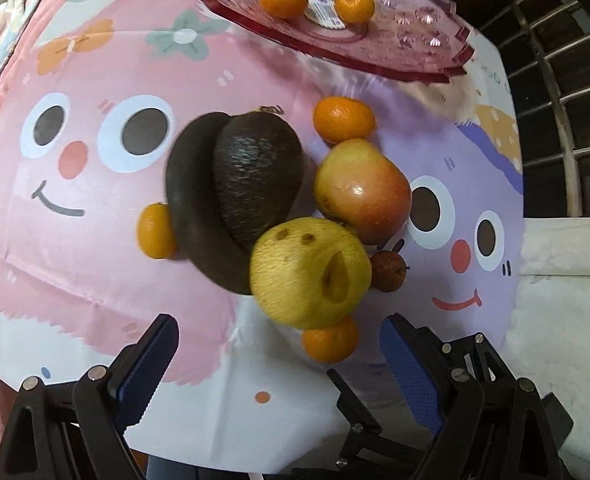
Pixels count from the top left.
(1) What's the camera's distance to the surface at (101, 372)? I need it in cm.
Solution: The depth is 6.3 centimetres.
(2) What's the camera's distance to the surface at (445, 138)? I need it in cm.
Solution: The depth is 23.5 centimetres.
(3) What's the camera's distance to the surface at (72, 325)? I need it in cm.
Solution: The depth is 15.8 centimetres.
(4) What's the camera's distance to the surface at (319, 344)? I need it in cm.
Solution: The depth is 17.2 centimetres.
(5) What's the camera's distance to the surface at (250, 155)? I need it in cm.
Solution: The depth is 14.1 centimetres.
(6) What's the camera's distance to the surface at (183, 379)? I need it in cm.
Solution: The depth is 17.9 centimetres.
